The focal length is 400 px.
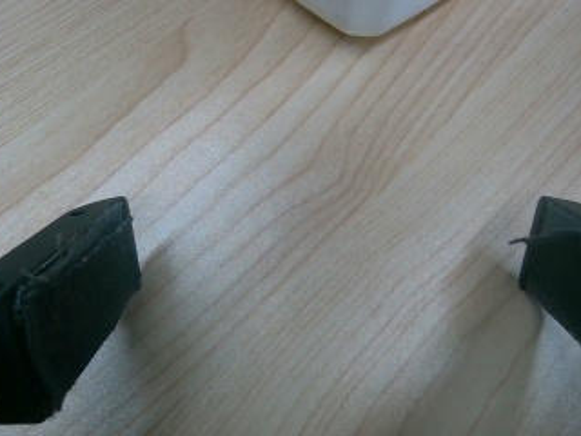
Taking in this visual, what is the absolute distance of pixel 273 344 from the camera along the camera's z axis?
0.09 metres

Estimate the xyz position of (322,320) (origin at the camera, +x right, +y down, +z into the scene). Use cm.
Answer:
(0.8, 2.5, 9.6)

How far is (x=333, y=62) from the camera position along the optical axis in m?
0.13

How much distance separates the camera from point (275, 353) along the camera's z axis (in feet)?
0.31

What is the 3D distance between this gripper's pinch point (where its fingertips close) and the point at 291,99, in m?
0.04

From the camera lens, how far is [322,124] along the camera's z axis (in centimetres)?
11.7

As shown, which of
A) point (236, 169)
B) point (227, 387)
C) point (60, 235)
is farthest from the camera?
point (236, 169)

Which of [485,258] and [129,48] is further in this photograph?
[129,48]

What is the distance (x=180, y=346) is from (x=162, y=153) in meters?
0.05

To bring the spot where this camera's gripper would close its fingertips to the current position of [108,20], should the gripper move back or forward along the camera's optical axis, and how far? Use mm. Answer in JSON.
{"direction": "forward", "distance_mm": 23}

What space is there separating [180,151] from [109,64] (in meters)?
0.04

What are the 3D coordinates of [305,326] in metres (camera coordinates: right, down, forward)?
(0.004, 0.026, 0.096)

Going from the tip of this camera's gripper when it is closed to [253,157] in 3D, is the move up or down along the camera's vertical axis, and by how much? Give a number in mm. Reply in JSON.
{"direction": "up", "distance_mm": 19}

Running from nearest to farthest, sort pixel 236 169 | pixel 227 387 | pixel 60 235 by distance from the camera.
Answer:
pixel 60 235, pixel 227 387, pixel 236 169

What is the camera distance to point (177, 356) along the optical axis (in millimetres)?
94

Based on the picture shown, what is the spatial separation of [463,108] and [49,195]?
0.12 metres

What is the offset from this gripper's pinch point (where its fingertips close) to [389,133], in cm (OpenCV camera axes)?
(1.7, -2.7, 0.5)

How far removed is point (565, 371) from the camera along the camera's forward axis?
0.298 feet

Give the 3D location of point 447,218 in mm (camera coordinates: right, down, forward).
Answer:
(43, 0, 106)

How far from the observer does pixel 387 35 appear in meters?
0.13

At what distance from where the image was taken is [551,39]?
5.05 inches

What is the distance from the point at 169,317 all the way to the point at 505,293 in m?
0.08

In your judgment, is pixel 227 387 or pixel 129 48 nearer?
pixel 227 387

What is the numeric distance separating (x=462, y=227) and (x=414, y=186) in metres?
0.02

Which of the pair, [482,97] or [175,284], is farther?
[482,97]

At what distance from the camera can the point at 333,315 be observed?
0.317 feet

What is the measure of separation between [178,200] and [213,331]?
37 millimetres
